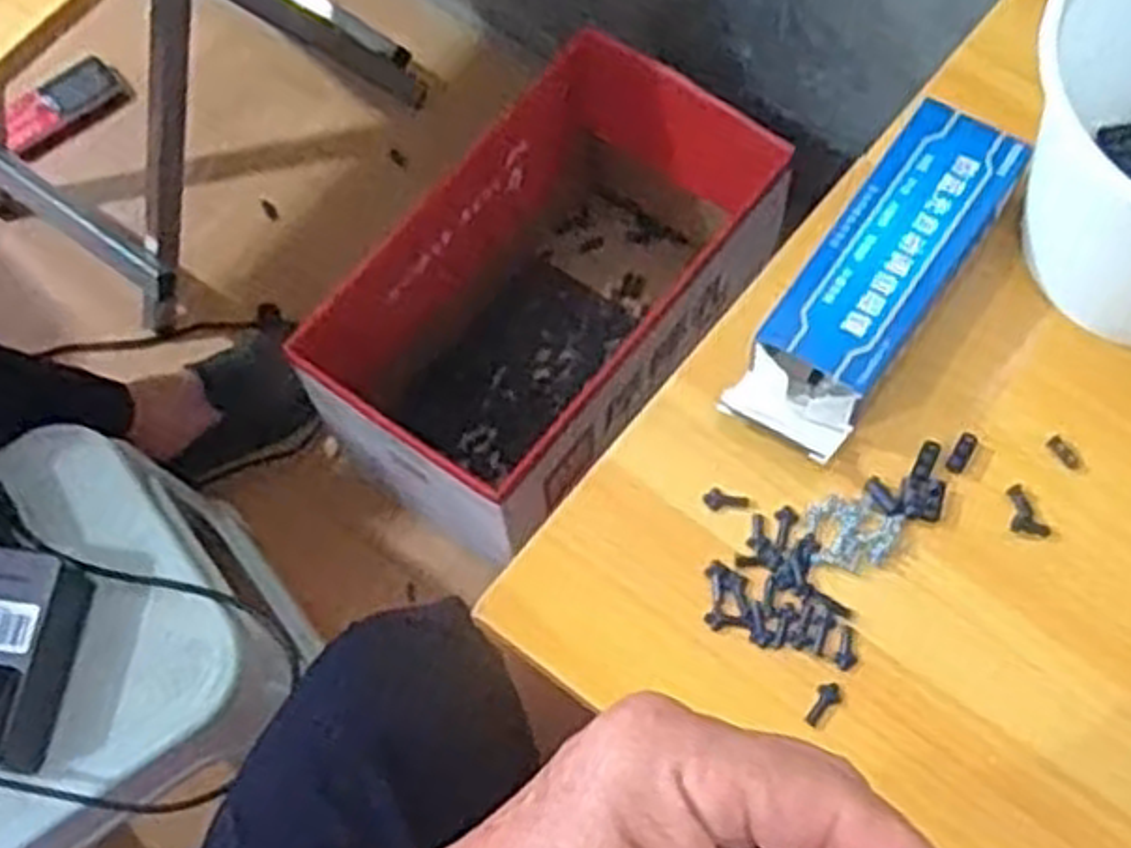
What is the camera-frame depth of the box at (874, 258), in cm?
54.5
